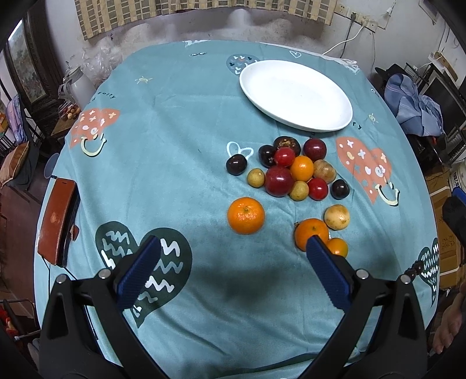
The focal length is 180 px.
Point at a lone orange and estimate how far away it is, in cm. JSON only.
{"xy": [246, 215], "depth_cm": 20.2}
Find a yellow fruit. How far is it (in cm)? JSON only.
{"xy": [337, 217], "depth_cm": 20.8}
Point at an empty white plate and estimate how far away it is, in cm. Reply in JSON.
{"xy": [296, 94], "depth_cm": 34.8}
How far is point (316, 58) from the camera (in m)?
0.453
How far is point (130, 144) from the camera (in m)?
0.273
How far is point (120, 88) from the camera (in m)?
0.346
